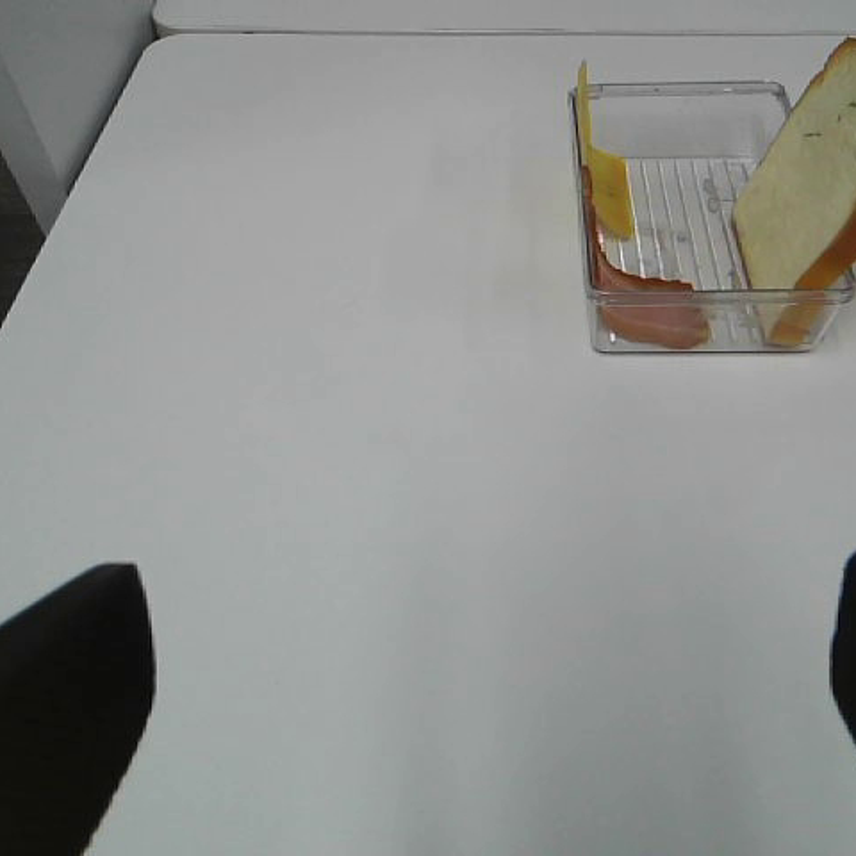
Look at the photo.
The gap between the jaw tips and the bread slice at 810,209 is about 38 centimetres.
